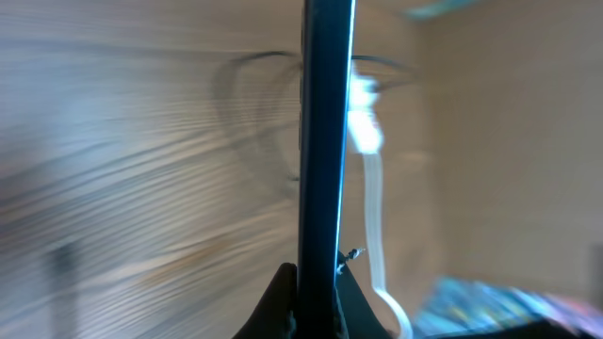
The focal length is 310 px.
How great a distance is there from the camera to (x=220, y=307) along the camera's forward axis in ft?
1.221

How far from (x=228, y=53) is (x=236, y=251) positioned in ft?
0.852

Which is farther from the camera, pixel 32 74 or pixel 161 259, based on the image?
pixel 161 259

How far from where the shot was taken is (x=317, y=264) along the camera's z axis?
7.0 cm

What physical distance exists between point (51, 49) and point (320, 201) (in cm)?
31.5

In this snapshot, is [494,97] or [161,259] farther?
[494,97]

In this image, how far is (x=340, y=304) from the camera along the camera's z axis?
0.066 m

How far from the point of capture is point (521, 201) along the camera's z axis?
82.1cm

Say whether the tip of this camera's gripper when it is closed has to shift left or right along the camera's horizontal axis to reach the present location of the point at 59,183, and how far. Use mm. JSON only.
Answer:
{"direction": "left", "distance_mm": 208}

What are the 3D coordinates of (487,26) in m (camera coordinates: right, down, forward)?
(0.485, -0.376, 0.795)

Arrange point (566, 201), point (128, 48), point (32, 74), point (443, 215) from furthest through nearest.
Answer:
point (443, 215) → point (566, 201) → point (128, 48) → point (32, 74)

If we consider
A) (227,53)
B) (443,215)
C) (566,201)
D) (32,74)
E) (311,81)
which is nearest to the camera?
(311,81)

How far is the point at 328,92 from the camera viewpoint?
62mm

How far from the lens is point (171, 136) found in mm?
338

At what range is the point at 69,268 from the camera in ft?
0.862

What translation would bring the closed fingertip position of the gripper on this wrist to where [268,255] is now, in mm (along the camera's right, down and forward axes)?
(-46, 88, 341)

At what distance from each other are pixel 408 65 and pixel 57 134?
32.70 inches

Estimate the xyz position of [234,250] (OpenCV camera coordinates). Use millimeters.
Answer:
(-87, 103, 392)

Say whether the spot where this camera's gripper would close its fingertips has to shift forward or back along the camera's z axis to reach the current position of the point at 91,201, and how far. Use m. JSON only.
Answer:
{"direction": "forward", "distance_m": 0.182}

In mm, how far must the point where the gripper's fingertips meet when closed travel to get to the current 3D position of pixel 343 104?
58

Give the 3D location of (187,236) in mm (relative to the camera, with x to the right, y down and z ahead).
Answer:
(-130, 76, 346)

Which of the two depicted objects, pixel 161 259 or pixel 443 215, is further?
pixel 443 215

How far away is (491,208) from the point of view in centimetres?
86.9

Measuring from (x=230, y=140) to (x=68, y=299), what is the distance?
0.229 meters

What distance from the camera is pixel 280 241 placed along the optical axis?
0.453m

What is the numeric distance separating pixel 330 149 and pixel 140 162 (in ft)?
0.986

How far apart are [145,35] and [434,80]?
2.663 ft
